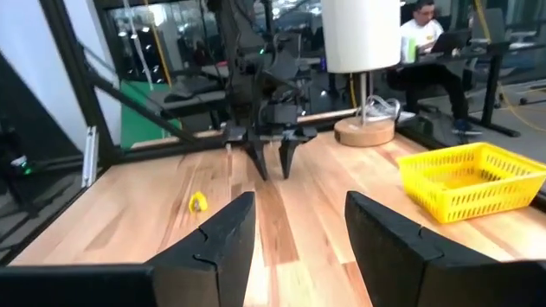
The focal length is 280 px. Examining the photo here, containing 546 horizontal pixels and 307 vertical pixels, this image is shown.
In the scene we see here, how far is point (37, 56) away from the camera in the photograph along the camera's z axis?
2682mm

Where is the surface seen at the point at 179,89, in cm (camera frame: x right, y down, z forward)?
(-42.7, -29.3, 128.8)

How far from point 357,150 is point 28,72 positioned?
335.1cm

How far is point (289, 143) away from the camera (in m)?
0.539

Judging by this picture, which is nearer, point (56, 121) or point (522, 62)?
point (56, 121)

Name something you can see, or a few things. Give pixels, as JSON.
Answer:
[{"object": "yellow basket", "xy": [473, 182]}]

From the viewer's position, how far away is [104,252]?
0.404m

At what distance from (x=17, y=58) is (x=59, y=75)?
331 mm

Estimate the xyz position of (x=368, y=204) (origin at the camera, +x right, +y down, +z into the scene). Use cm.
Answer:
(3.1, 1.7, 9.0)

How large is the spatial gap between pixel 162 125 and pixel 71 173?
0.261 metres

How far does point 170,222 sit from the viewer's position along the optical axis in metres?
0.452

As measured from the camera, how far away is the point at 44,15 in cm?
58.2

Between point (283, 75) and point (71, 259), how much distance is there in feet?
1.394

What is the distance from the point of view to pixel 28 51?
104.59 inches

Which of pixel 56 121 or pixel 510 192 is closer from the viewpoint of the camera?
pixel 510 192

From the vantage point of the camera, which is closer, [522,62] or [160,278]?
[160,278]

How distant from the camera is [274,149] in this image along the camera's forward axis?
696 mm

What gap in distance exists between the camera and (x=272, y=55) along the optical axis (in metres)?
0.494
